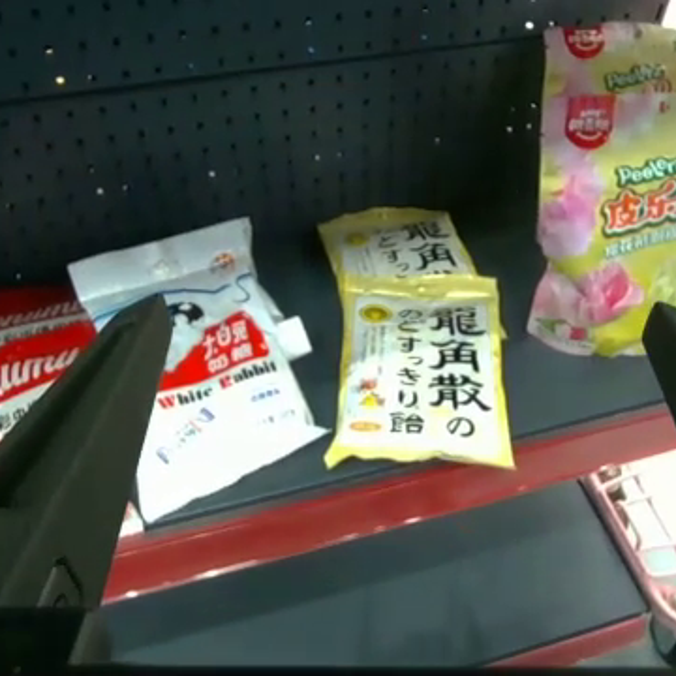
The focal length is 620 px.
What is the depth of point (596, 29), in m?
0.529
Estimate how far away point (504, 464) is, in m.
0.429
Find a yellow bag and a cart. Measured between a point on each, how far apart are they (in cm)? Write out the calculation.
Yellow bag: at (423, 410), depth ≈ 44.8 cm
Cart: at (643, 491), depth ≈ 84.0 cm
Difference in the image plane ≈ 36.9 cm
Depth difference = 84.0 - 44.8 = 39.2 cm
Distance = √(difference in the image plane² + depth difference²) = √(36.9² + 39.2²) = 53.8 cm
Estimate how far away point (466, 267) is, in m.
0.564
